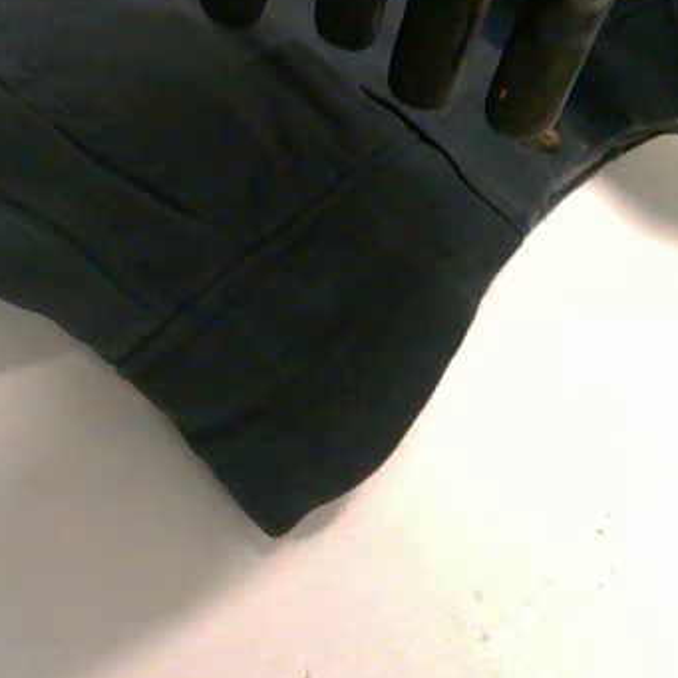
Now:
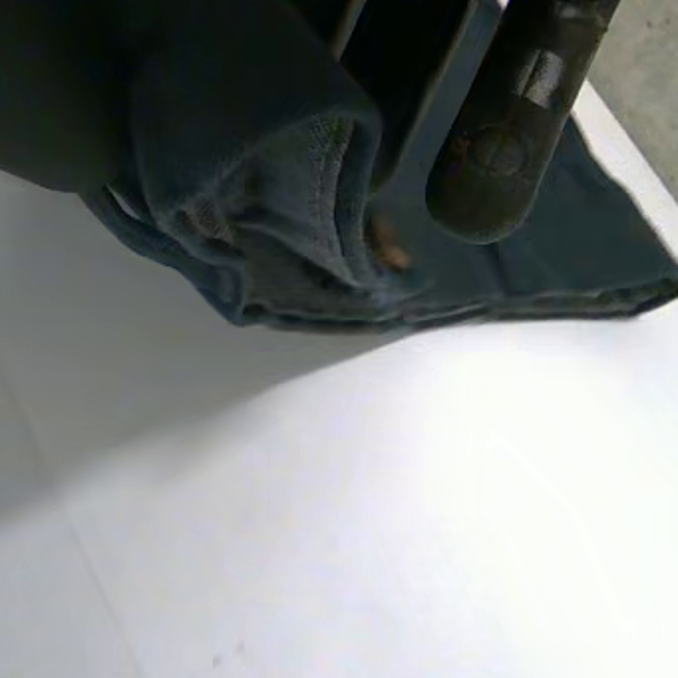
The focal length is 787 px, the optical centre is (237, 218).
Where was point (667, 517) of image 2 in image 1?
out of view
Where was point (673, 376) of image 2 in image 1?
out of view
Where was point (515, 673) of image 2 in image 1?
out of view
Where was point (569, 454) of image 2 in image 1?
out of view
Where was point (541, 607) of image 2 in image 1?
out of view
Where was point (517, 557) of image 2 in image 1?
out of view
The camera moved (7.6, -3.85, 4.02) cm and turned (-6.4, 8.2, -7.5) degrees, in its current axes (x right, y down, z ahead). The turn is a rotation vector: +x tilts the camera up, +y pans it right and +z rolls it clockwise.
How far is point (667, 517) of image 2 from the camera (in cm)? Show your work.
In image 1: out of view, so can't triangulate
Depth by eye ~ 31.0 cm
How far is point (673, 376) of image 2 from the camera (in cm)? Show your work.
In image 1: out of view, so can't triangulate
Depth by eye ~ 38.9 cm
